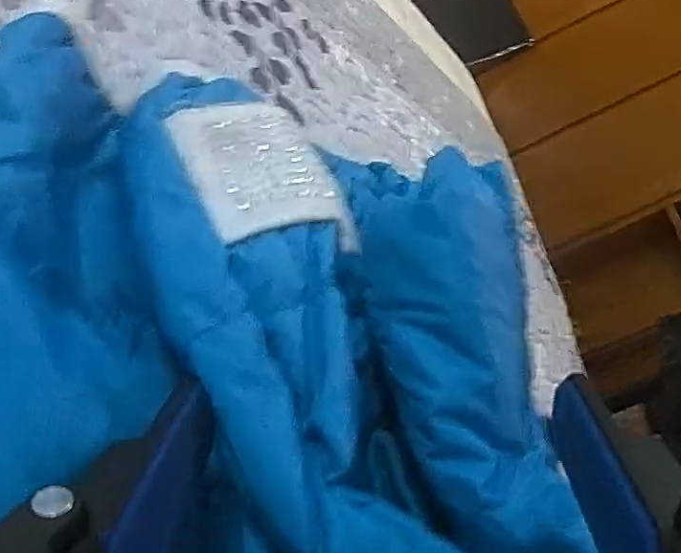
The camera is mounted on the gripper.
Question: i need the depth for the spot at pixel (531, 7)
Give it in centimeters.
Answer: Roughly 191.6 cm from the viewpoint.

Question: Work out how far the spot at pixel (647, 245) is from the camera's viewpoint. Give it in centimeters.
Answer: 179.0 cm from the camera.

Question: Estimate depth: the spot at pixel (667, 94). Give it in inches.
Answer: The depth is 62.5 in.

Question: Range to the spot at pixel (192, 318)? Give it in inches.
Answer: About 4.7 in from the camera.

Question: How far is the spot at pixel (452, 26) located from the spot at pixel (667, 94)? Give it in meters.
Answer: 0.801 m

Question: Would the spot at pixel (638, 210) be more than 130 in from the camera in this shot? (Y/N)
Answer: N.

